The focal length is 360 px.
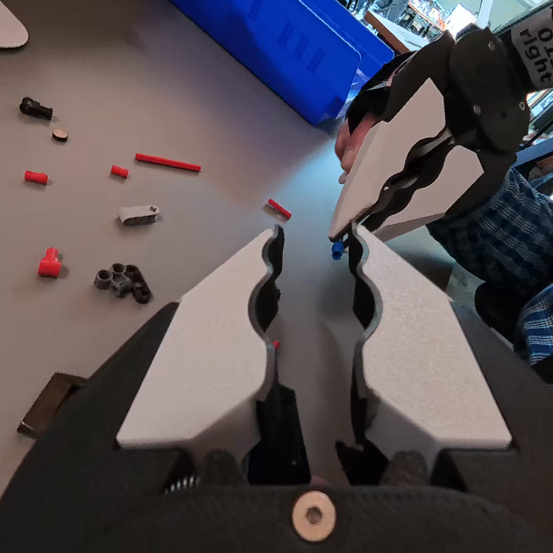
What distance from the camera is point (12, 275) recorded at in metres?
0.182

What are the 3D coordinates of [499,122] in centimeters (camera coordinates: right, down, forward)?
(13.3, -9.1, 19.5)

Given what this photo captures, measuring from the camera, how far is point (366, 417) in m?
0.071

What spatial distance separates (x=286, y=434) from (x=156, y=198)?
6.81 inches

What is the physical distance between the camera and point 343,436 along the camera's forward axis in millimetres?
213

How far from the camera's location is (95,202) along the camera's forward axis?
0.750 ft

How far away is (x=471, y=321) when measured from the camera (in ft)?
0.271

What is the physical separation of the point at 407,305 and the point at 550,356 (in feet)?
0.769

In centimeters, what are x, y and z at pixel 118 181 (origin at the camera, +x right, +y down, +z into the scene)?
(-10.0, -6.3, 24.7)

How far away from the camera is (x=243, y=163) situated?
33.4cm

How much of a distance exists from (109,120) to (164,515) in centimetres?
29.0

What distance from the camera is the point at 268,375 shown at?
0.075 metres

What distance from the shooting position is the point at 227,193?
0.296 metres

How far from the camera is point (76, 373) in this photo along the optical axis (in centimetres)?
17.0

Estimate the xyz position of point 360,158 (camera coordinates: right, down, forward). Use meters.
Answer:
(0.045, -0.060, 0.176)
